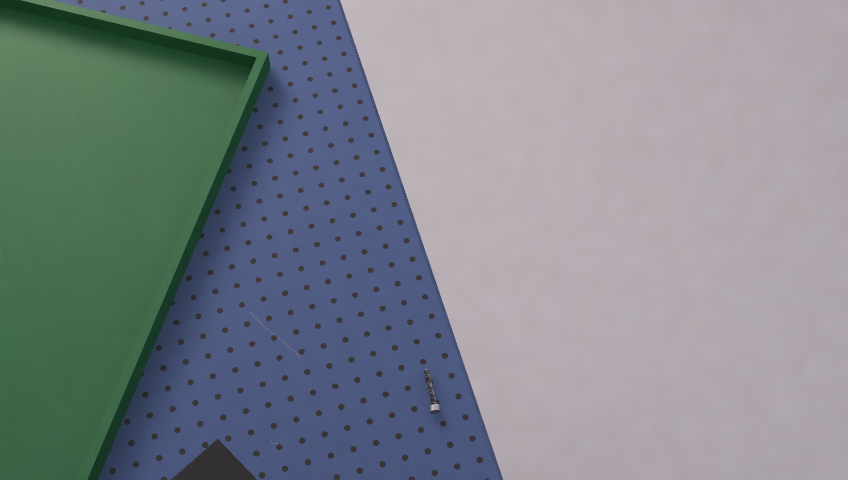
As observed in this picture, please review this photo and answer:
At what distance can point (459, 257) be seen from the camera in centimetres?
157.4

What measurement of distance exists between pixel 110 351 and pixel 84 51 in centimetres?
18.8

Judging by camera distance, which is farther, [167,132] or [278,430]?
[167,132]

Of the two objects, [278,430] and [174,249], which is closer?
[278,430]

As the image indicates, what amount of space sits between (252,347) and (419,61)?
106.1cm

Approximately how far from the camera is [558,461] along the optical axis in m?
1.458

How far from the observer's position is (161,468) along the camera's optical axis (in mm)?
654

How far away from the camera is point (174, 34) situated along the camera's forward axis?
75.8 cm

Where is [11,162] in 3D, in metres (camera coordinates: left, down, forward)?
(0.223, -0.042, 0.732)

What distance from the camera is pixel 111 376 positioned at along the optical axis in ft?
2.210

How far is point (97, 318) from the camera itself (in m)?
0.688

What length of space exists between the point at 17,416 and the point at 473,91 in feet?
3.567

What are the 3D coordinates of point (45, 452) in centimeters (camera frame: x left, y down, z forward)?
(18.3, 10.3, 65.5)

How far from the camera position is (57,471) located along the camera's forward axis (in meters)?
0.650

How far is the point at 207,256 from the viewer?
0.709 m

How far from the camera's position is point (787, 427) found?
1476 mm

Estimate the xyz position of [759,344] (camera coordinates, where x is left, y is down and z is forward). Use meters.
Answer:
(-0.377, 0.117, 1.522)

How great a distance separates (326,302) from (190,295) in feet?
0.231

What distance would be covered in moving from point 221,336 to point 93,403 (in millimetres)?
71

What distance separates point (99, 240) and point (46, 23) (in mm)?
148
